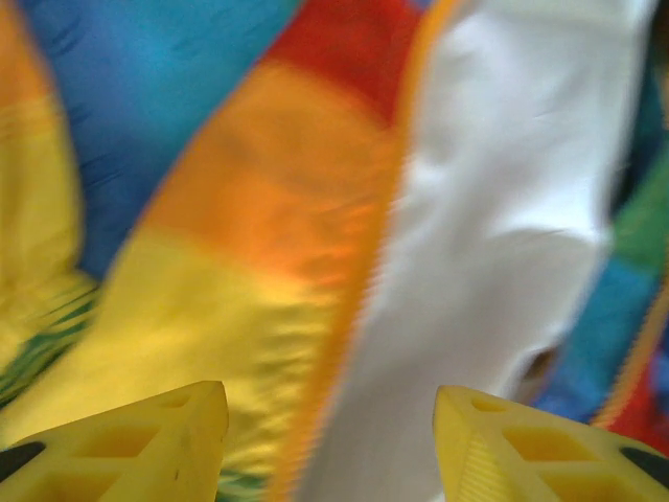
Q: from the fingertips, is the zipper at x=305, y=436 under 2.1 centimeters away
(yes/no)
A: No.
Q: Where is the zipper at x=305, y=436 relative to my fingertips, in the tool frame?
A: 0.8 centimeters to the left; 3.8 centimeters down; 2.3 centimeters forward.
